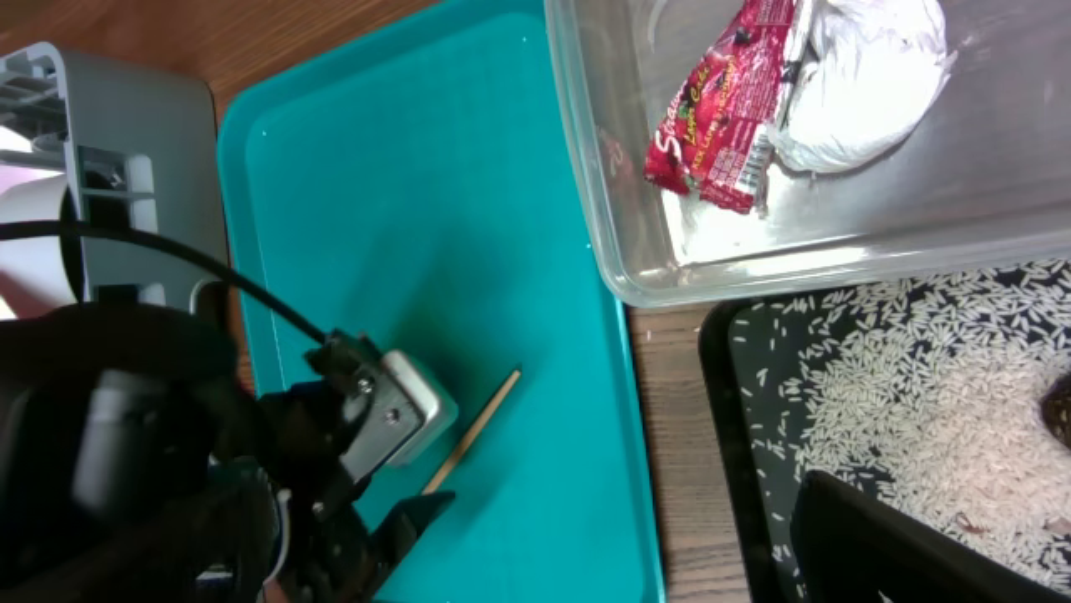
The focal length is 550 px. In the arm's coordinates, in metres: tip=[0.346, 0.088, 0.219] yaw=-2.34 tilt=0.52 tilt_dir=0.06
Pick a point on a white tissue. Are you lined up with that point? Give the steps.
White tissue: at (867, 91)
Where the gripper would land: (690, 329)
Offset right in the picture ≈ 0.075 m
Offset up in the picture ≈ 0.110 m
Picture right, in the arm's axes = (cos(yaw), sin(yaw)) = (cos(-2.34), sin(-2.34)) = (-0.696, -0.718)
Picture up, in the arm's axes = (-sin(yaw), cos(yaw)) = (0.718, -0.696)
Move = offset right × picture right + offset up × picture up = 0.075 × (-0.696, -0.718) + 0.110 × (0.718, -0.696) = (0.027, -0.130) m
Target = tip + move = (0.346, 0.088) + (0.027, -0.130) = (0.373, -0.042) m
Length of the move = √(0.027² + (-0.130)²) = 0.133 m
Lined up (within 0.02 m)? 0.133 ≥ 0.02, so no
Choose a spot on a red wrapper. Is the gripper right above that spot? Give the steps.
Red wrapper: at (708, 153)
Where the gripper would land: (690, 329)
Offset right in the picture ≈ 0.009 m
Offset up in the picture ≈ 0.092 m
Picture right, in the arm's axes = (cos(yaw), sin(yaw)) = (cos(-2.34), sin(-2.34)) = (-0.696, -0.718)
Picture up, in the arm's axes = (-sin(yaw), cos(yaw)) = (0.718, -0.696)
Move = offset right × picture right + offset up × picture up = 0.009 × (-0.696, -0.718) + 0.092 × (0.718, -0.696) = (0.060, -0.070) m
Target = tip + move = (0.346, 0.088) + (0.060, -0.070) = (0.406, 0.018) m
Length of the move = √(0.060² + (-0.070)²) = 0.092 m
Lined up (within 0.02 m)? 0.092 ≥ 0.02, so no
